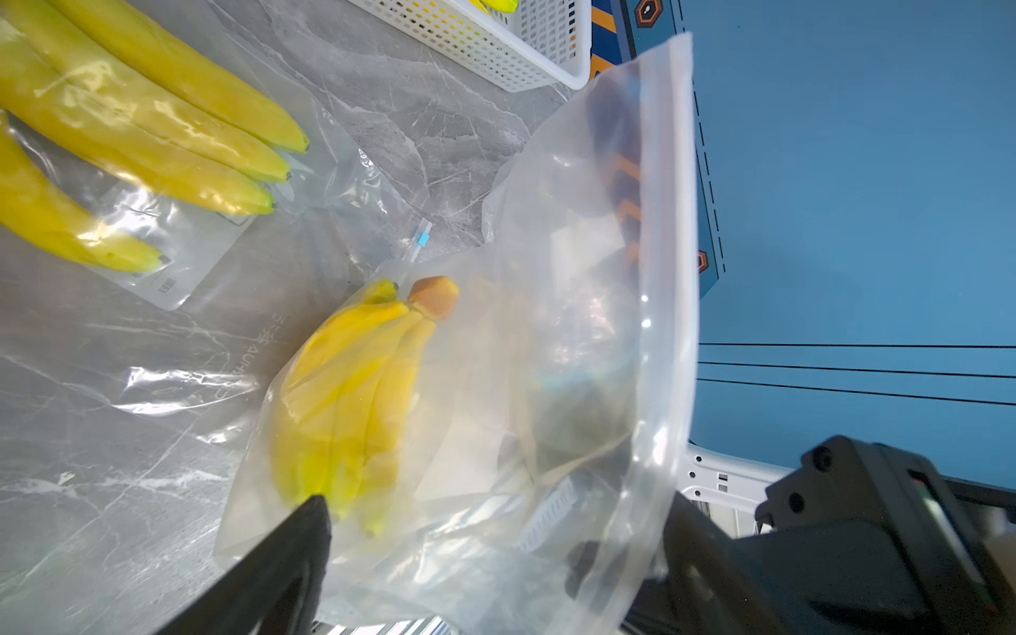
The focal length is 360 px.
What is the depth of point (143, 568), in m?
0.248
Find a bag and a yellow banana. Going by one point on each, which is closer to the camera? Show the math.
Bag: pixel (262, 272), depth ~ 30.1 cm
Yellow banana: pixel (135, 98), depth ~ 23.4 cm
Comparison: 23.4 < 30.1
Closer: yellow banana
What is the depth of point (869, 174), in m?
0.460
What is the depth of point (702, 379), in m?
0.703
